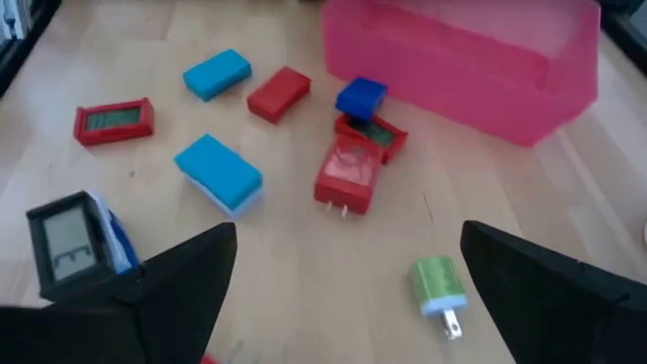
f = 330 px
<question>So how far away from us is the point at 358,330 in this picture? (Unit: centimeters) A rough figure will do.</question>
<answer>Roughly 22 centimeters from the viewpoint.</answer>
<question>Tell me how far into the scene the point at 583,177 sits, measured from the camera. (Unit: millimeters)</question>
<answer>Depth: 306 millimeters.</answer>
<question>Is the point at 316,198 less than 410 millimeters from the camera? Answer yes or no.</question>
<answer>Yes</answer>
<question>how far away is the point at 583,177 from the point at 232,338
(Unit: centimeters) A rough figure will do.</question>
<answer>About 34 centimeters apart.</answer>
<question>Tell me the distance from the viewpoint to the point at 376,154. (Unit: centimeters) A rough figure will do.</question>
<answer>It's roughly 27 centimeters from the lens.</answer>
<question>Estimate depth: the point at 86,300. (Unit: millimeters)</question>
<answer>58 millimeters or so.</answer>
